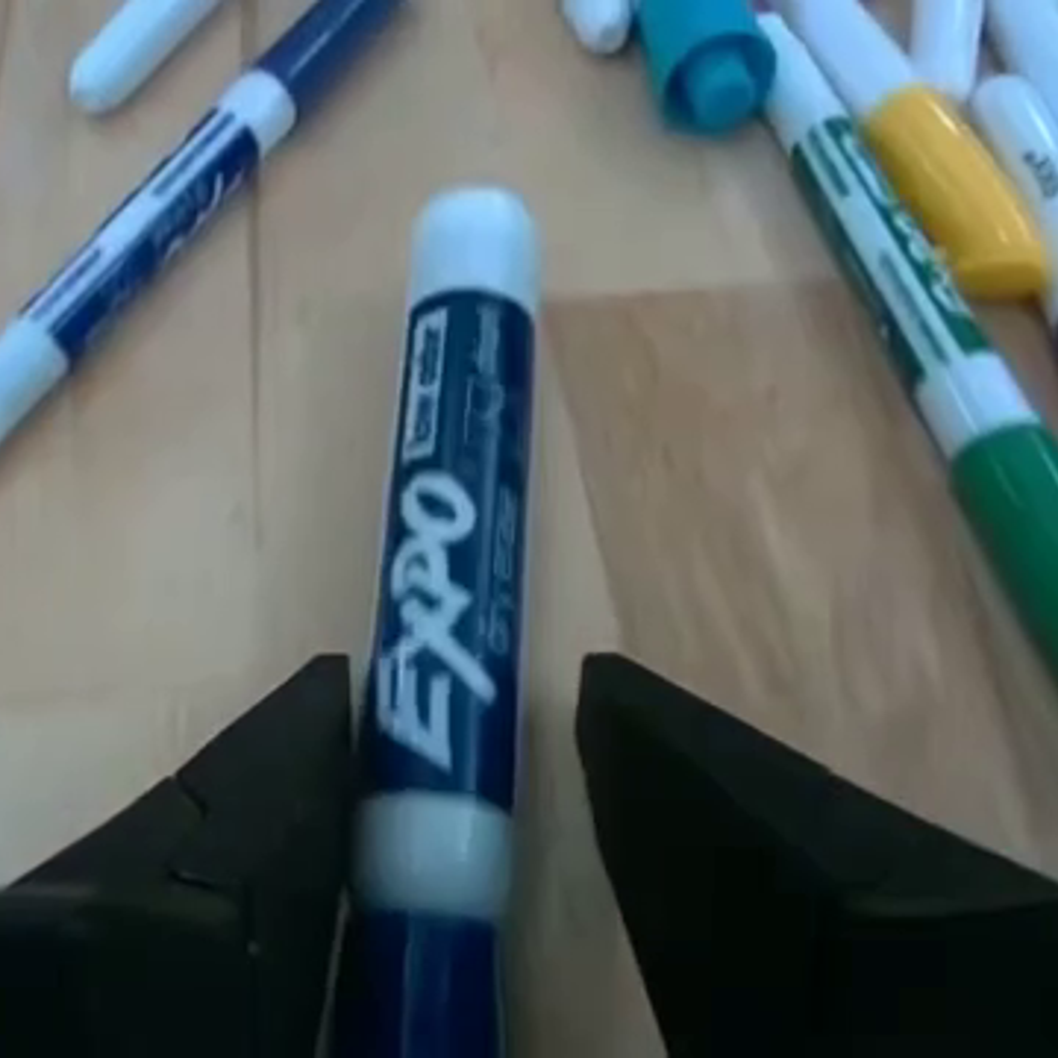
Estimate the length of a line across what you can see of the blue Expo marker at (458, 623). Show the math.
Physical span ≈ 1.5 cm
Edges: (378, 620), (522, 626)
Span in pixels = √((522 − 378)² + (626 − 620)²) = 144 px
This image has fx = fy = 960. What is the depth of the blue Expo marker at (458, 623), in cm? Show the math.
Distance from the camera = focal length × physical span / span in pixels = 960 × 1.5 / 144 = 10.0 cm
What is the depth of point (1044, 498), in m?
0.114
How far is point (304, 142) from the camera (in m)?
0.160
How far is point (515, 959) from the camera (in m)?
0.100
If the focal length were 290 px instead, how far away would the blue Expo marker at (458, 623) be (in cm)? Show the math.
Distance from the camera = focal length × physical span / span in pixels = 290 × 1.5 / 144 = 3.0 cm
